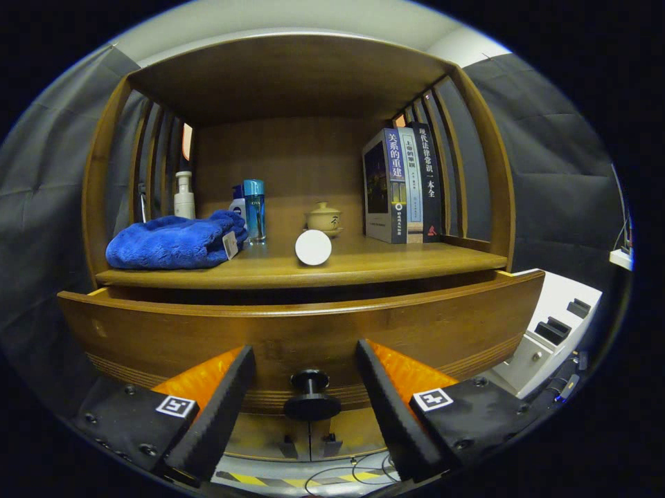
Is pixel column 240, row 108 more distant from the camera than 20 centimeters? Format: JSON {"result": true}
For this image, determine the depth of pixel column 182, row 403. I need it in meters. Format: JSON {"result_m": 0.052}
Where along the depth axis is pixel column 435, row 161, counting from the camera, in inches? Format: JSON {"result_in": 15.1}
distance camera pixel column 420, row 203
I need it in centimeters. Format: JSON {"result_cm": 39.5}
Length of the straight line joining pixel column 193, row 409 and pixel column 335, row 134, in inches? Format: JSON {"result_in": 25.7}
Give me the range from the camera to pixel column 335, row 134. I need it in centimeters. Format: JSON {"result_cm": 54.1}
